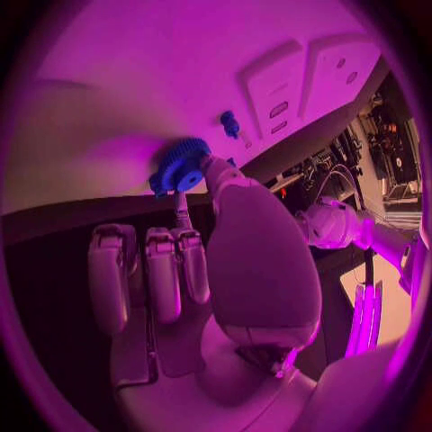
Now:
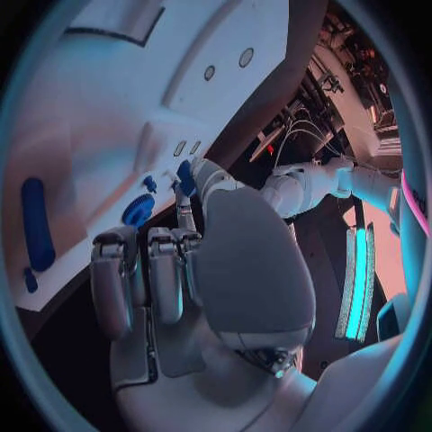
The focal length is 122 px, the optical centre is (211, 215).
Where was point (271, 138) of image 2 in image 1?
[288, 181]
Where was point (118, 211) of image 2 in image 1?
[168, 128]
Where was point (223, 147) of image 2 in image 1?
[273, 158]
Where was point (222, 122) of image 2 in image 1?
[299, 124]
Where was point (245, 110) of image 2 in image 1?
[310, 128]
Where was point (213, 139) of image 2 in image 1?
[283, 137]
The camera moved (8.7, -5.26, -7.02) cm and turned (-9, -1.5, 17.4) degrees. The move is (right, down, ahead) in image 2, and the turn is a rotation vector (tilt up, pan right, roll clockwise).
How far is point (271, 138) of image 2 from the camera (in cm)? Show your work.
Match in image 1: (288, 181)
Lens distortion: too large to triangulate
Depth: about 125.5 cm
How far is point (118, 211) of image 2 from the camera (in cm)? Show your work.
Match in image 1: (168, 128)
Lens distortion: too large to triangulate
Depth: about 15.1 cm
